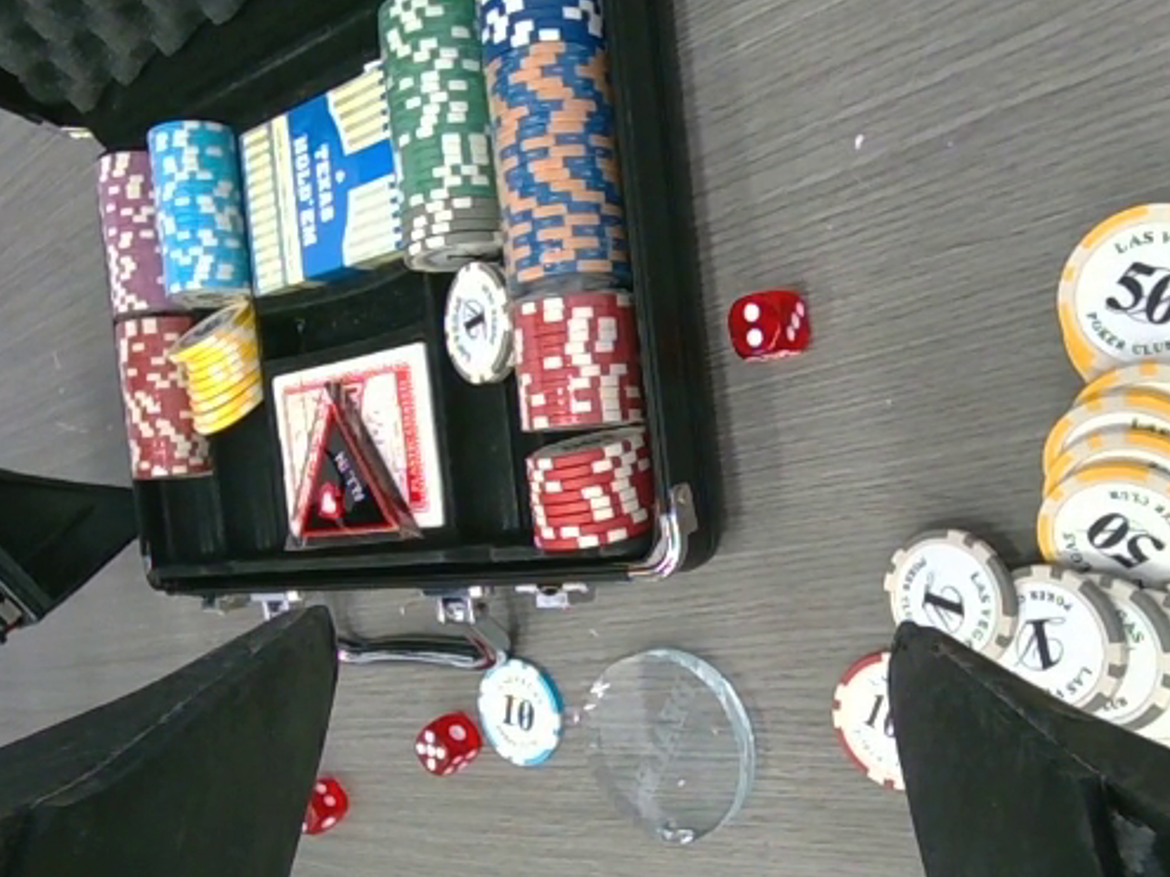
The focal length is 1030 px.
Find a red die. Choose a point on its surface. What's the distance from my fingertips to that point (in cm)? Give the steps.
Where the fingertips would meet: pixel (604, 636), depth ~ 14.9 cm
Red die: pixel (769, 315), depth ~ 28.9 cm
Ahead = object depth - fingertip depth = 28.9 - 14.9 = 14.0 cm
Right of the fingertips ~ 4.4 cm
Down from the fingertips ~ -7.5 cm
Straight-line distance = sqrt(ahead**2 + right**2 + down**2) = sqrt(14.0**2 + 4.4**2 + (-7.5)**2) = 16.5 cm
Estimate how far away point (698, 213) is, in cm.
31.8
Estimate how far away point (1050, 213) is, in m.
0.258
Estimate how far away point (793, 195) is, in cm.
29.9
